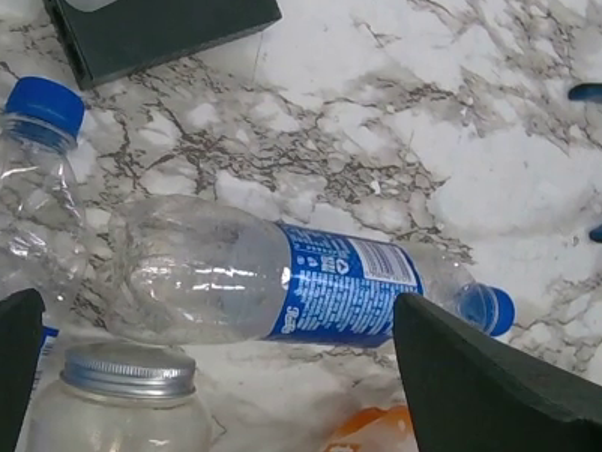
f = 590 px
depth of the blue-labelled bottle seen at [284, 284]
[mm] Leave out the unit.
244
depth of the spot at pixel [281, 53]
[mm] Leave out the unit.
313
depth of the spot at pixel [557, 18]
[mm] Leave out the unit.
433
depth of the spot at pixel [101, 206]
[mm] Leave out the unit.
262
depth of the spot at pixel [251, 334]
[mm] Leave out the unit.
252
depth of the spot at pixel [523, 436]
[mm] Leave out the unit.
85
